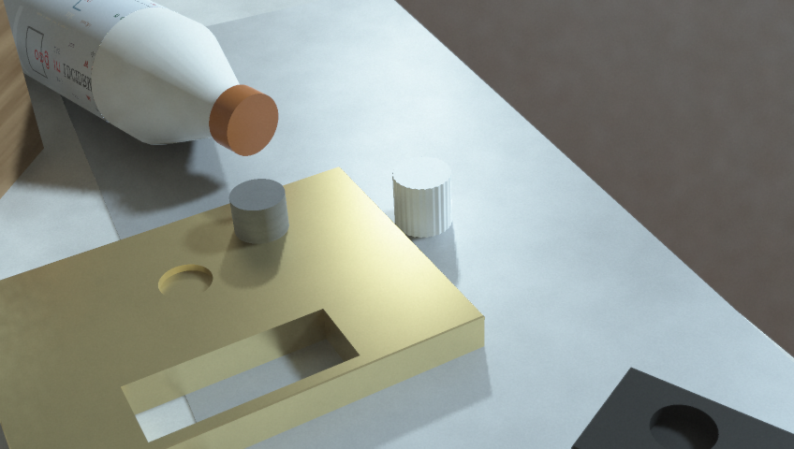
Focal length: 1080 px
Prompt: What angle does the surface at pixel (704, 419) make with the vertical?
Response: 1°

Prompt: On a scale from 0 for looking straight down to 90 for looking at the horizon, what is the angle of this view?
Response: 54°

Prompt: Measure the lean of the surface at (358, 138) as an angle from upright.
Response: 90°

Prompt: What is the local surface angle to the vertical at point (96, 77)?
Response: 19°

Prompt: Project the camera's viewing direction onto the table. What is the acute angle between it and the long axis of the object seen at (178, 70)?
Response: 44°

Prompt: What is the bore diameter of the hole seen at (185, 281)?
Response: 0.8 inches

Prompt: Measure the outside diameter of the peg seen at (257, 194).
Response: 0.9 inches

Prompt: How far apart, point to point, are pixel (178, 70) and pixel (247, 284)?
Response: 4.9 inches

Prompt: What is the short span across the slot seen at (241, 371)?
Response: 1.2 inches

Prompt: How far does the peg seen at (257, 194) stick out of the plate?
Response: 0.7 inches

